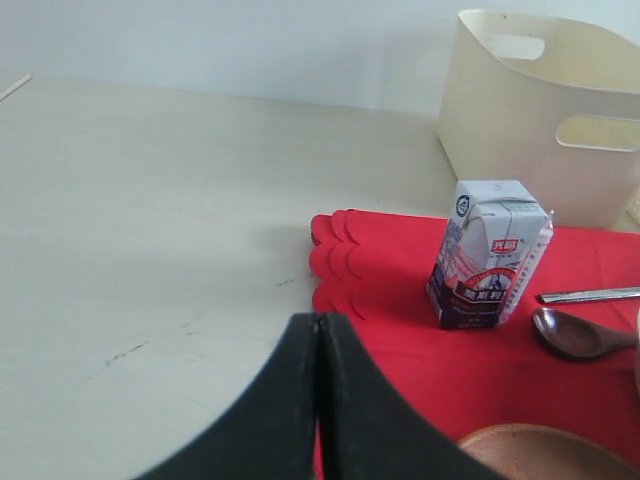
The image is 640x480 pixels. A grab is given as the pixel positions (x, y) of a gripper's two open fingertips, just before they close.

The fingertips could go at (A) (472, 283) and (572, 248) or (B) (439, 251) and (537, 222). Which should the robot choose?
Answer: B

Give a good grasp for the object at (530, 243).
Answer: [[431, 209], [561, 257]]

